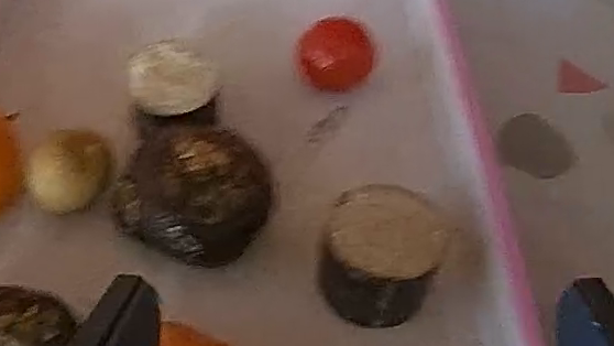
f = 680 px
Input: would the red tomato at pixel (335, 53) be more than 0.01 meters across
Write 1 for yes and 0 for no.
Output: 1
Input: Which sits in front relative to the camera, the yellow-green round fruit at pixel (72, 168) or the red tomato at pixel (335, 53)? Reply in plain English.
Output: It looks like the yellow-green round fruit is nearer.
